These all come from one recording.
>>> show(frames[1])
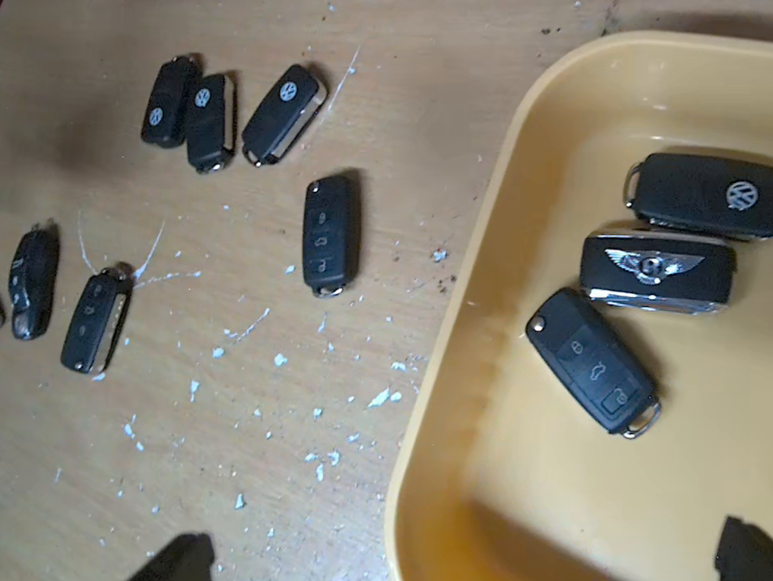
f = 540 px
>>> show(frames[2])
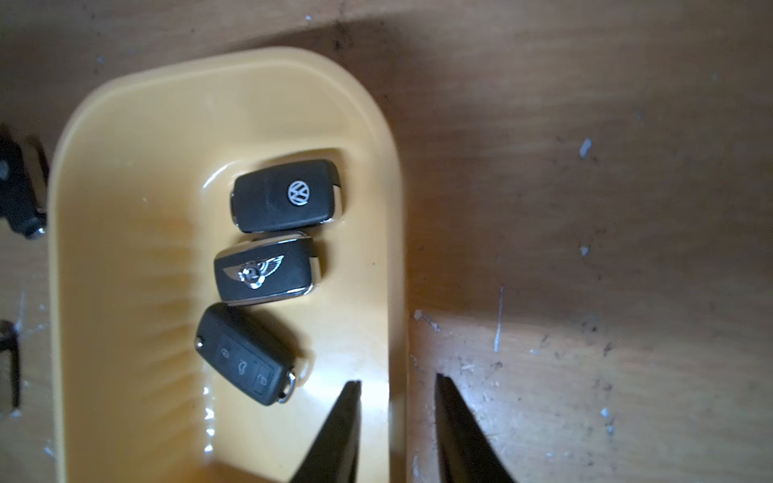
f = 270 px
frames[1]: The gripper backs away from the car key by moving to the left.
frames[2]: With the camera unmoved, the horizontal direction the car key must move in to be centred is right.
